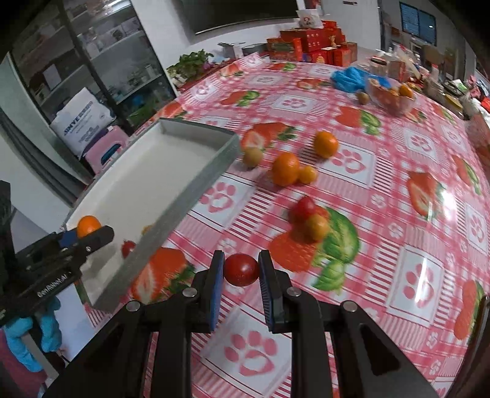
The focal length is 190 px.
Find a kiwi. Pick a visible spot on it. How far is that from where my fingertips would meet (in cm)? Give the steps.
Where the fingertips would meet: at (241, 261), depth ≈ 12.9 cm
Kiwi: at (253, 157), depth ≈ 22.5 cm
Ahead = object depth - fingertip depth = 22.5 - 12.9 = 9.6 cm
Right of the fingertips ≈ 1.5 cm
Down from the fingertips ≈ -10.0 cm
Total distance = √(ahead² + right² + down²) = √(9.6² + 1.5² + (-10.0)²) = 13.9 cm
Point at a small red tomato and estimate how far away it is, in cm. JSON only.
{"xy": [241, 269], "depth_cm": 10.7}
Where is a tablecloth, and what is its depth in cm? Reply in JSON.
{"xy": [352, 171], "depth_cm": 20.1}
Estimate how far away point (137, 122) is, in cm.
121.7
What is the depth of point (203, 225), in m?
0.211
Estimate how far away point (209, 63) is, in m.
1.407
